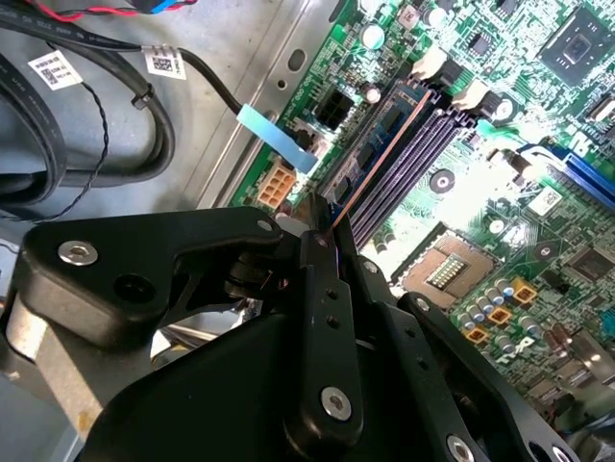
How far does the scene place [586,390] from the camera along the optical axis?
238 millimetres

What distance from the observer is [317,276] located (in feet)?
0.328

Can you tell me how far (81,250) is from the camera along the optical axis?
0.070 m

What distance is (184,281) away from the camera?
0.093 metres

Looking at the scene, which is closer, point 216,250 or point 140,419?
point 140,419

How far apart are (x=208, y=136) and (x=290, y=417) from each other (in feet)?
0.486

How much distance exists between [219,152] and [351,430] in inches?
5.95

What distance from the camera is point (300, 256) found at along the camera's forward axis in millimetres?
113

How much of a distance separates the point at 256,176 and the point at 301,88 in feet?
0.145

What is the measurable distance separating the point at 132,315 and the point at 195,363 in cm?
1.4

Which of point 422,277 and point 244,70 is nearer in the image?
point 244,70

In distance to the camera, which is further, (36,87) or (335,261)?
(36,87)

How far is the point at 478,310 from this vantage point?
216 millimetres

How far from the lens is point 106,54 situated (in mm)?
142

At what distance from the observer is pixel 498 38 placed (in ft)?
0.489

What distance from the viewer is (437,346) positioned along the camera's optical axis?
100 millimetres

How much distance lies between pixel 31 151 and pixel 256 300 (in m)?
0.141

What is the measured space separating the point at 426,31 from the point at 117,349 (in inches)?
5.93

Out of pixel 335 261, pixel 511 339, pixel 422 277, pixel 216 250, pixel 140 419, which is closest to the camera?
pixel 140 419

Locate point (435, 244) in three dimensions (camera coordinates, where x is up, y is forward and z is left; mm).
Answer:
(-8, 196, -67)

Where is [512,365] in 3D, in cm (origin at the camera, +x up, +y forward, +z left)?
(-8.9, 24.9, -13.6)

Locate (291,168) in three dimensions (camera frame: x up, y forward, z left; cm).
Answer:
(2.6, 16.3, 0.6)

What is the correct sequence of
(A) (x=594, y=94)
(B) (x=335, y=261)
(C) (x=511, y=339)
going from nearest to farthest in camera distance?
(B) (x=335, y=261)
(A) (x=594, y=94)
(C) (x=511, y=339)
